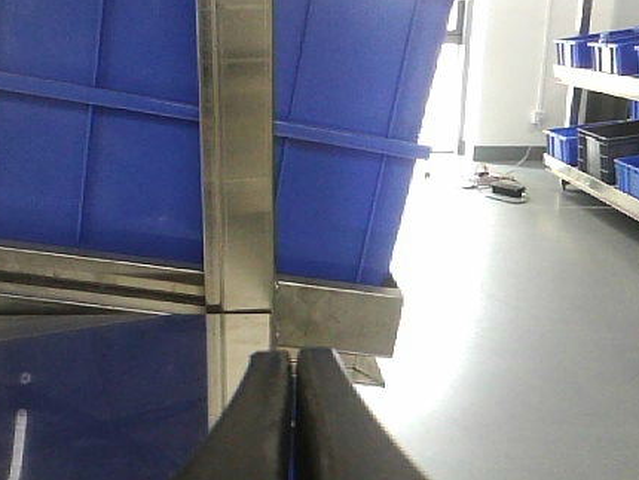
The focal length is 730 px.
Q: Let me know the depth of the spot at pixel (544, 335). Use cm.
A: approximately 276.2 cm
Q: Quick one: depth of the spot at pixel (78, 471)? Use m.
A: approximately 0.421 m
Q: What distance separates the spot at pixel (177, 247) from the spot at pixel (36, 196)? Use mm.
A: approximately 147 mm
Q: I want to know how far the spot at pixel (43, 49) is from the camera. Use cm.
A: approximately 68.0 cm
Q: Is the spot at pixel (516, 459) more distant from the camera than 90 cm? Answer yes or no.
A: yes
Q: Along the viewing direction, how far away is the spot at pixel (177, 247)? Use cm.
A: approximately 74.5 cm
